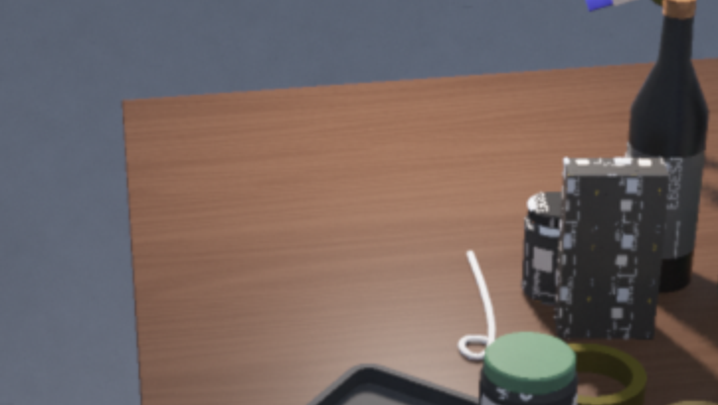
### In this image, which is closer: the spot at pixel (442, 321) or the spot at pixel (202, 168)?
spot at pixel (442, 321)

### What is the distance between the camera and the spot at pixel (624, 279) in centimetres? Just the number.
134

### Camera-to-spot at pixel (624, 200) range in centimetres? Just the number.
130

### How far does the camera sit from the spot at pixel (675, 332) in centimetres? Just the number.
138

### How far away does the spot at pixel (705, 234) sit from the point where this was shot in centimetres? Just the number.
156

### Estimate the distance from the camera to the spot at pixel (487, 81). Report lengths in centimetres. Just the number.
198

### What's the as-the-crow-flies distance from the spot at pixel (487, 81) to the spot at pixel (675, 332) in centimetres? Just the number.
68

